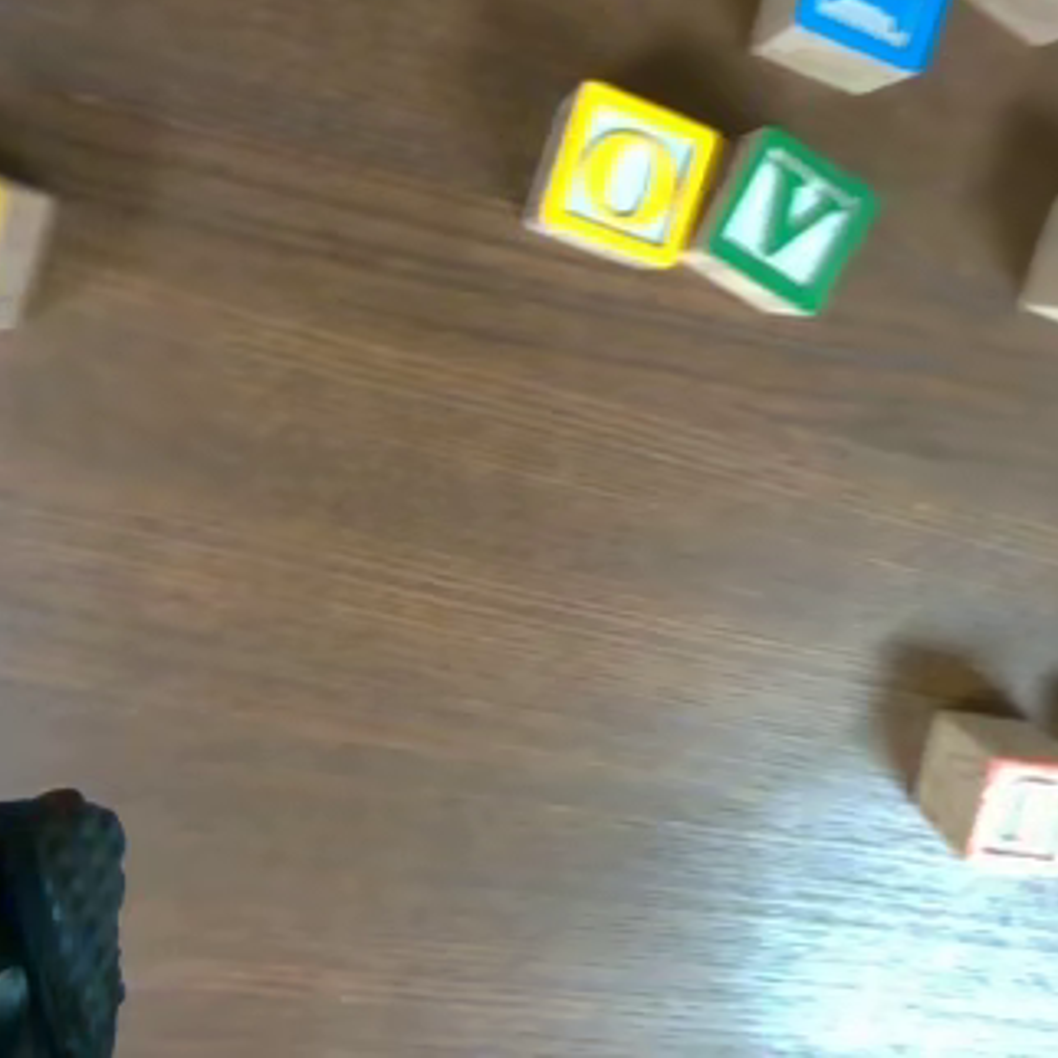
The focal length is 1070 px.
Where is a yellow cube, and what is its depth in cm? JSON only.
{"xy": [629, 172], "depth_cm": 21.9}
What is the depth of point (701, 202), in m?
0.230
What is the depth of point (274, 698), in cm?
25.3
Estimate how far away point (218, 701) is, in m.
0.251
